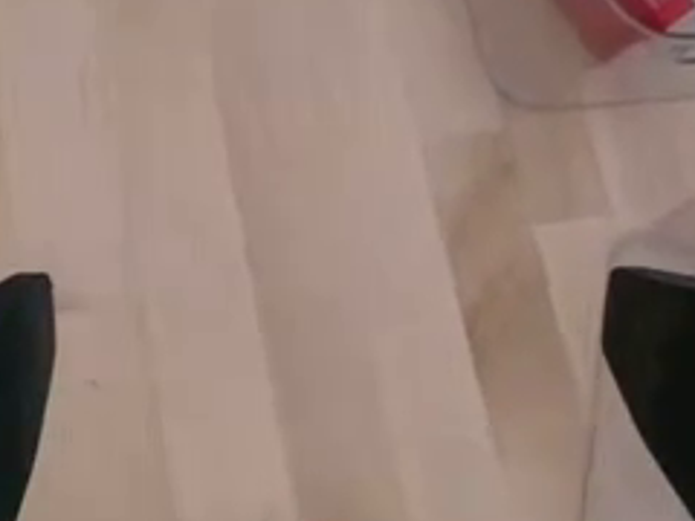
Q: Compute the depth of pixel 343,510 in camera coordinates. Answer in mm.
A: 393 mm
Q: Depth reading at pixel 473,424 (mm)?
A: 422 mm
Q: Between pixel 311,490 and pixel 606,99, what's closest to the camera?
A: pixel 311,490
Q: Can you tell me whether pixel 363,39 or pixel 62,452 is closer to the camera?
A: pixel 62,452
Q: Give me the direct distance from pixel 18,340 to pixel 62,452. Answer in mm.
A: 284 mm
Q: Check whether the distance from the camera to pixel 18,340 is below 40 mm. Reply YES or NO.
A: NO
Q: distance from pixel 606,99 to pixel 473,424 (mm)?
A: 183 mm
